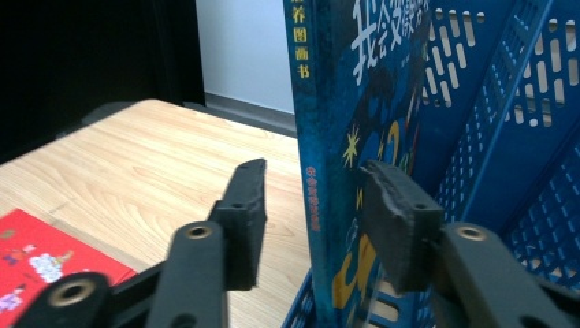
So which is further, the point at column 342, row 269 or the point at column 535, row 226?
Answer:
the point at column 535, row 226
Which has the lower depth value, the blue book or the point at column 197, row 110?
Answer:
the blue book
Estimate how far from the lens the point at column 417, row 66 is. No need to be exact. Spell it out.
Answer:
twenty-three centimetres
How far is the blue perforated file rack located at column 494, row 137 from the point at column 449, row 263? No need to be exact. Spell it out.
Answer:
fifteen centimetres
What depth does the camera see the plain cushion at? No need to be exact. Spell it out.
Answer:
no plain cushion in view
